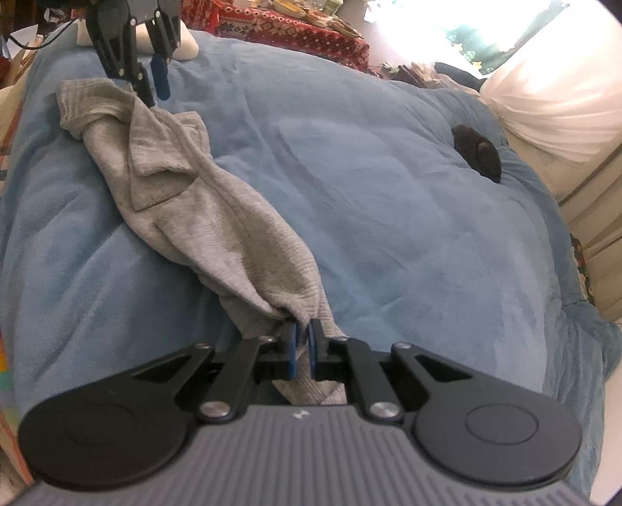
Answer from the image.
Work out how far the spot at pixel <464, 314> is from the camera's viewpoint. Use millimetres. Answer in a sentence. Answer: The spot at pixel <464, 314> is at a depth of 317 millimetres.
How far does the spot at pixel <479, 176> sit from the spot at pixel <426, 115> in millimetres? Answer in a sentence. Answer: distance from the spot at pixel <426, 115> to the spot at pixel <479, 176> is roughly 252 millimetres
i need the depth for the red-and-white snowflake-patterned cloth located at <291, 32>
Use millimetres. Answer in a sentence. Answer: The camera depth at the red-and-white snowflake-patterned cloth located at <291, 32> is 1031 millimetres.
Looking at this photo, is the spot at pixel <426, 115> farther from the camera than the spot at pixel <139, 190>? Yes or no? Answer: yes
Give me the depth of the spot at pixel <479, 176>. Use millimetres. Answer in a sentence. Answer: The spot at pixel <479, 176> appears at a camera distance of 766 millimetres.
Need the closer of the spot at pixel <427, 135> and the spot at pixel <432, 238> to the camera. Answer in a sentence. Answer: Between the spot at pixel <427, 135> and the spot at pixel <432, 238>, the one more in the foreground is the spot at pixel <432, 238>.
What's the depth to the spot at pixel <143, 327> in millimetres? Answer in a sentence. Answer: The distance from the camera to the spot at pixel <143, 327> is 175 millimetres.
Measure how far the spot at pixel <143, 327> and the red-and-white snowflake-patterned cloth located at <291, 32> are from each other. Use millimetres. Answer in a sentence. Answer: The distance from the spot at pixel <143, 327> to the red-and-white snowflake-patterned cloth located at <291, 32> is 1403 millimetres.
